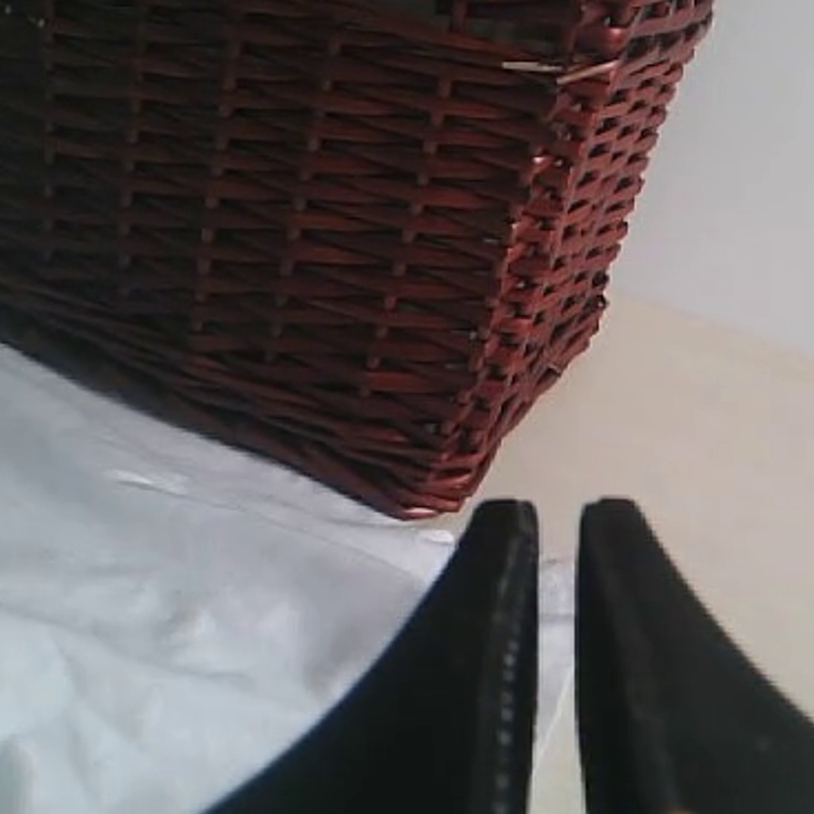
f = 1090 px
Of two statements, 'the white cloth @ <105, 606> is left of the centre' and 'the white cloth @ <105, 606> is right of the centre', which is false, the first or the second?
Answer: The second.
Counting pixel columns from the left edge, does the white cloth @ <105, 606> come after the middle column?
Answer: No.
